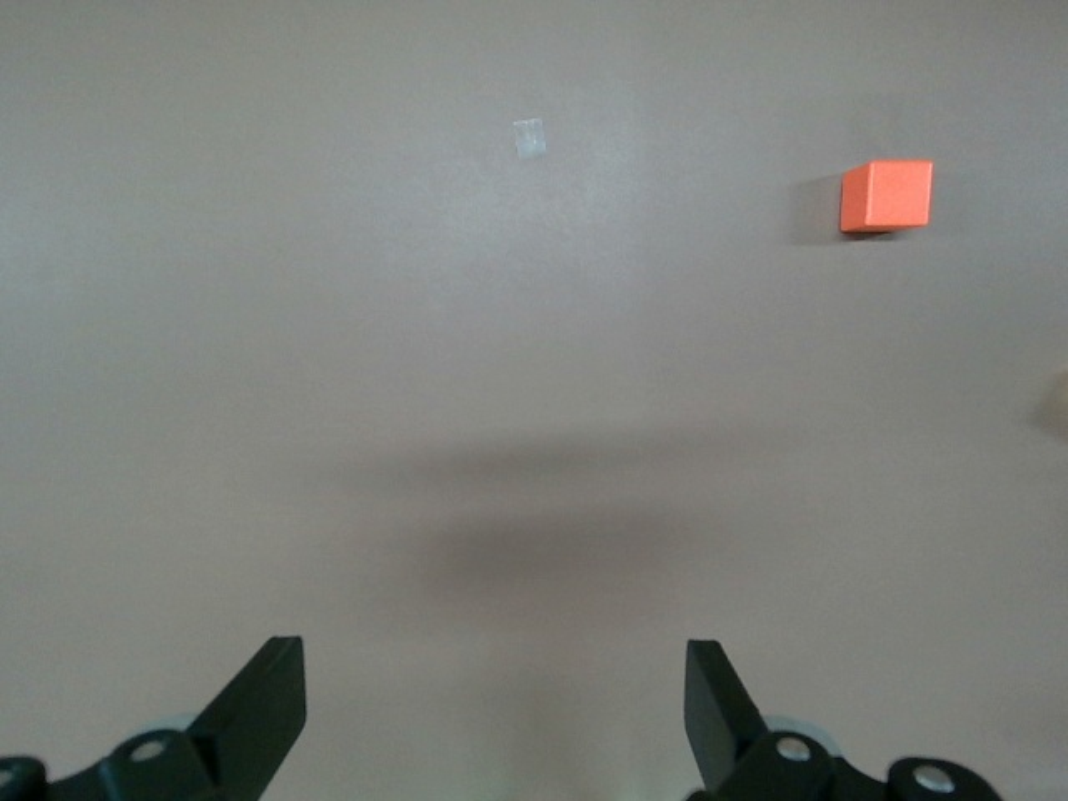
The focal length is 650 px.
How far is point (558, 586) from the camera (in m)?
0.607
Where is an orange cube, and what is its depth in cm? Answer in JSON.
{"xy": [885, 192], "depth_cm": 50.2}
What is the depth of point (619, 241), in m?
0.555
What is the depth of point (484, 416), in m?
0.581
